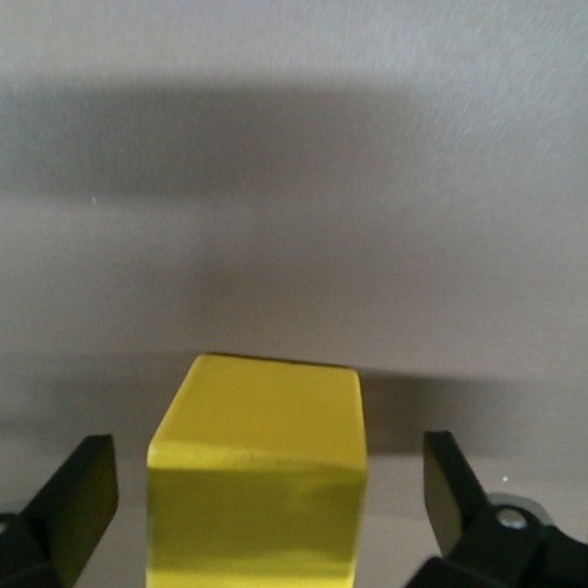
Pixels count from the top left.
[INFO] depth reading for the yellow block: 130mm
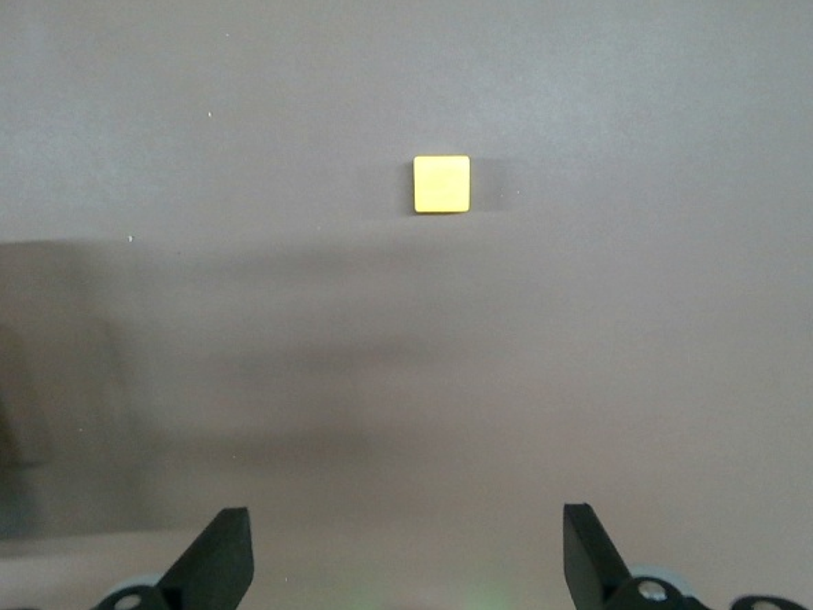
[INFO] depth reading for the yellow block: 489mm
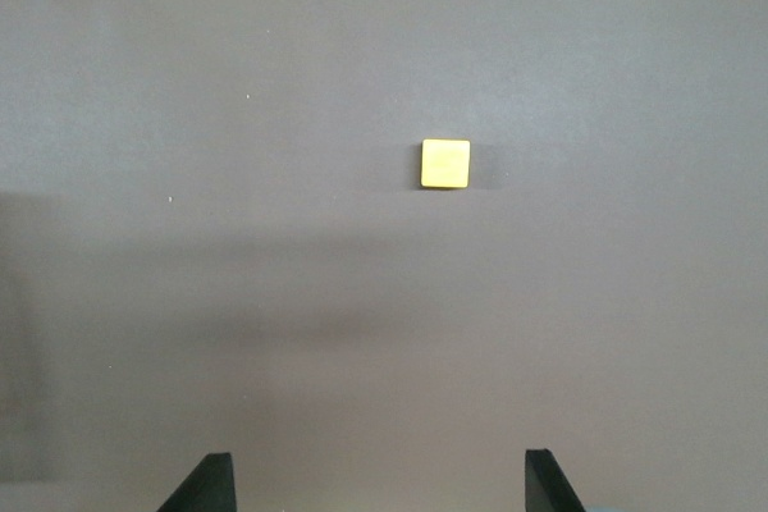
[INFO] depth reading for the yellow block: 538mm
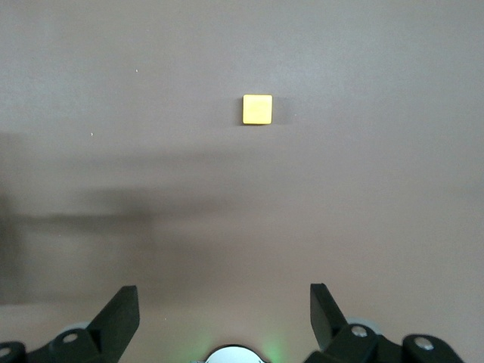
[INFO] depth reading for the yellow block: 522mm
